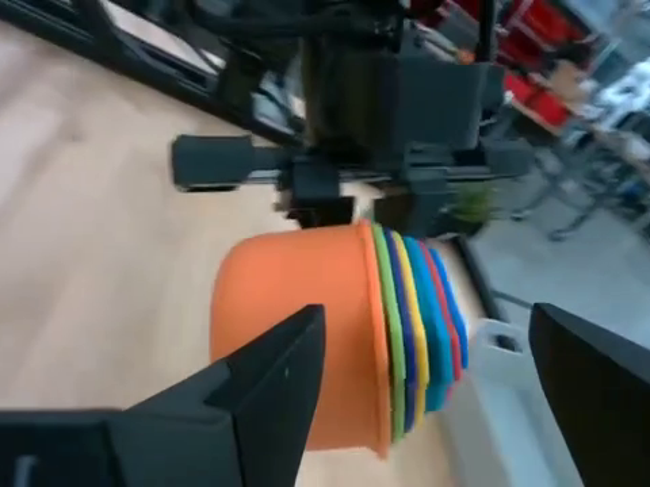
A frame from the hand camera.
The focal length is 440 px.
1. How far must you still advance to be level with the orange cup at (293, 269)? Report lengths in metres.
0.043 metres along the approach axis.
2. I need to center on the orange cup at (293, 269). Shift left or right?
Left, no doubt.
